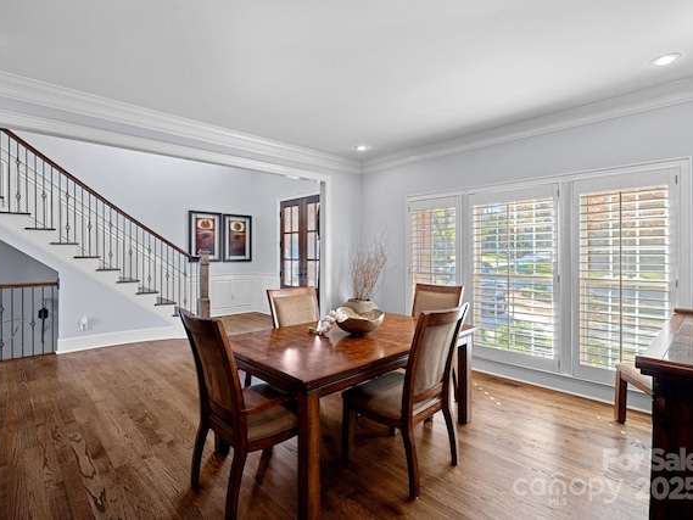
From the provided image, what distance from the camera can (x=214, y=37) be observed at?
6.85 feet

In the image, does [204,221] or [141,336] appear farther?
[204,221]

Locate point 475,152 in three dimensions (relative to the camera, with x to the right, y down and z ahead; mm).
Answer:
(1340, -1117, 3859)

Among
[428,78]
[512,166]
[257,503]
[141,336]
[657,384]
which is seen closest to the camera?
[657,384]

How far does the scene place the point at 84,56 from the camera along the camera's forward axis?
2269 millimetres

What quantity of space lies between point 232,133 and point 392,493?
334 cm

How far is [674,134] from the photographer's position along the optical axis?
2.77 m

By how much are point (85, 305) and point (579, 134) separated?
5.90 m

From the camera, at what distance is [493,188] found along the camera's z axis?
369 cm

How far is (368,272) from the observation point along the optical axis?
4.68 meters

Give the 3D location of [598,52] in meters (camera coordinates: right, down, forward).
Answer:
(1.54, -1.27, 2.29)

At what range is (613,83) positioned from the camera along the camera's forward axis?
2.71m

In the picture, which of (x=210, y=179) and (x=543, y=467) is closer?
(x=543, y=467)

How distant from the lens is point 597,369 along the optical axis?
3109 millimetres

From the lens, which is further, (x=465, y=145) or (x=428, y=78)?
(x=465, y=145)

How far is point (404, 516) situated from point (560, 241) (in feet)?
8.57

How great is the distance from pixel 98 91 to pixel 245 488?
2940 mm

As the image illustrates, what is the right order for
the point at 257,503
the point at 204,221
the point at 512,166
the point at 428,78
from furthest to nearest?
the point at 204,221 → the point at 512,166 → the point at 428,78 → the point at 257,503

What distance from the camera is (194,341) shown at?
6.07ft

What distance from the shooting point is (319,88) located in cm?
276

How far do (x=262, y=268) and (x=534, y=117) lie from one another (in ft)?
18.7

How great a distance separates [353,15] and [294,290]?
203 cm

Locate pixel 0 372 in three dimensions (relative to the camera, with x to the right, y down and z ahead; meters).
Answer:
(-3.65, 1.18, 3.79)
